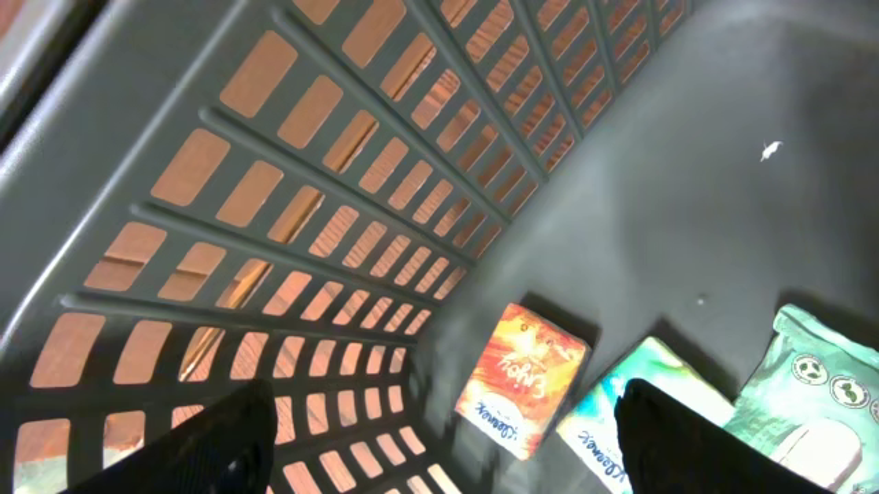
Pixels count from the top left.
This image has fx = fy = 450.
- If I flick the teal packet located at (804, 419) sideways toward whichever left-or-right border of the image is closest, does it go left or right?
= right
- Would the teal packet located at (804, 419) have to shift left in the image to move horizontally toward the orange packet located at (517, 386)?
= yes
